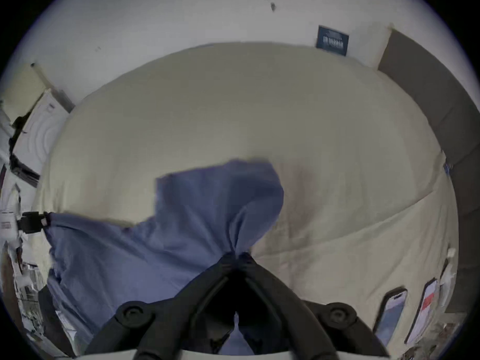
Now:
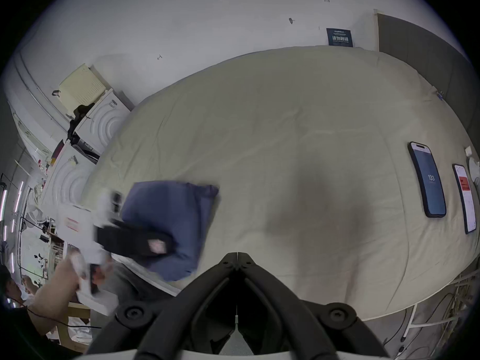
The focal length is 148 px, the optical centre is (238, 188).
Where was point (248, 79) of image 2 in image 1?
[186, 109]
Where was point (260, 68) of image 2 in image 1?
[211, 82]
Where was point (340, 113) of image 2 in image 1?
[322, 245]
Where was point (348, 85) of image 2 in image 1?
[349, 157]
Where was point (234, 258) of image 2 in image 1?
on the gripper
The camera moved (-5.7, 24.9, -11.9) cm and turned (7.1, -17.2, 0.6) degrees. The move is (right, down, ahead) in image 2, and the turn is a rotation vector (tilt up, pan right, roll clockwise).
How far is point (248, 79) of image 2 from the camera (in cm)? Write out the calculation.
In image 1: (186, 109)
Lens distortion: too large to triangulate
Depth ~ 42.7 cm
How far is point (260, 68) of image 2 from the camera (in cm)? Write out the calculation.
In image 1: (211, 82)
Lens distortion: too large to triangulate
Depth ~ 46.0 cm
